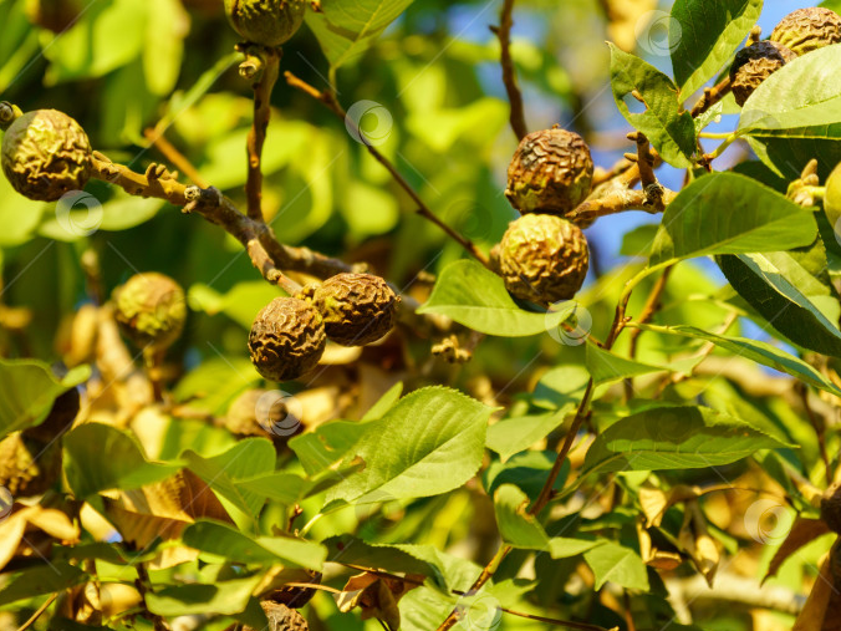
<question>Less than 70 cm from the camera: is that where the green leaf seen at (676, 441) is?</question>
<answer>Yes</answer>
<question>Looking at this photo, is the spot at (490, 320) farther from the camera than the brown branch seen at (387, 164)?</question>
<answer>No</answer>
<question>Give me the range from the camera to the green walnut seen at (44, 152). Give it in cm. Answer in a sentence.</question>
<answer>I'd say 49.7 cm.</answer>
<question>What's the camera depth reading for the wrinkled nut husk seen at (543, 259), in cm? Tell me briefly.</question>
<answer>Somewhere near 48.2 cm.</answer>
<question>Camera-to-serrated leaf seen at (760, 355) range, in cm? Answer in a sentence.</question>
<answer>I'd say 46.9 cm.</answer>
<question>Estimate the distance from the camera to the spot at (529, 259). Give it in cm. Tell me briefly.</question>
<answer>48.4 cm.</answer>
<question>Is the spot at (544, 183) in excess of 90 cm from the lens?</question>
<answer>No</answer>
<question>How far does the camera sit from the spot at (755, 285), in cm? Answer in a sentence.</question>
<answer>I'd say 48.1 cm.</answer>
